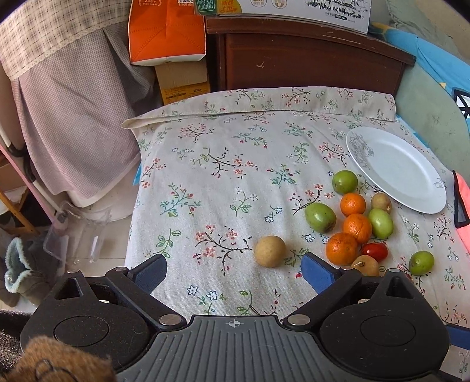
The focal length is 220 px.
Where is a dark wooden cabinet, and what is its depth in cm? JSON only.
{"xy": [308, 55], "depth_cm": 33.5}
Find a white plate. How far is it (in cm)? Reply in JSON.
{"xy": [396, 169], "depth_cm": 27.6}
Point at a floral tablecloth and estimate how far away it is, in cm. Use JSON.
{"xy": [223, 164], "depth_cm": 28.2}
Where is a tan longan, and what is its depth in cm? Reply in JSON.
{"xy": [270, 251], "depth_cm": 18.1}
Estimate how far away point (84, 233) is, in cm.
56.9
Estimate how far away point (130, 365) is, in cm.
4.0
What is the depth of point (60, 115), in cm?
33.3
